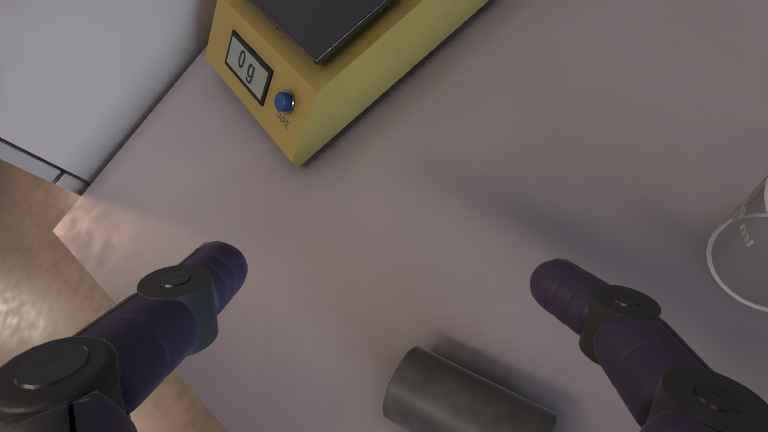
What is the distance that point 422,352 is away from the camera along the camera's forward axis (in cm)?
30.0

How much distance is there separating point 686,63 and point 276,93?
1.188 ft

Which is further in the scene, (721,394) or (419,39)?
(419,39)

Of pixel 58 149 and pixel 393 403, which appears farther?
pixel 58 149

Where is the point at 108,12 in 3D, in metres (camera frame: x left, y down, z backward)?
(0.308, -0.227, -0.488)

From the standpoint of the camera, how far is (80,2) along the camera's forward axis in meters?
0.465

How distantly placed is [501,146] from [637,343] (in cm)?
30.5

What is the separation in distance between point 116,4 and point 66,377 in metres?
0.551

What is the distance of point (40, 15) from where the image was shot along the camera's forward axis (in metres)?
0.444

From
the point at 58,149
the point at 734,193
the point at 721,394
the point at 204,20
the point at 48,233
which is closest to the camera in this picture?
the point at 721,394

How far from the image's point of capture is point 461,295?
1.132 ft

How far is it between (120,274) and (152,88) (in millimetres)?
246

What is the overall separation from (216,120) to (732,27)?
51.0 cm

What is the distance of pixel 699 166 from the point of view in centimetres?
32.6

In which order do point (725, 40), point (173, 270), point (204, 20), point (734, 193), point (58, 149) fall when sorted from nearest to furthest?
point (173, 270) → point (734, 193) → point (725, 40) → point (58, 149) → point (204, 20)

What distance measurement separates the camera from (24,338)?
1737 millimetres

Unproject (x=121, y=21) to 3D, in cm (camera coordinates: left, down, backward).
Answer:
(30.1, -22.3, -50.2)

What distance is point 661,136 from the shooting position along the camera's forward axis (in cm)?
34.3

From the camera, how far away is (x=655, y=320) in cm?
10.4

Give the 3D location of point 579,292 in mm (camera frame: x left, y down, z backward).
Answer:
(-53, 21, -118)

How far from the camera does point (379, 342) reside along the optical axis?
13.83 inches

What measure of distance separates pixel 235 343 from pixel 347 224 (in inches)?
5.76

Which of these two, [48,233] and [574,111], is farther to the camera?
[48,233]
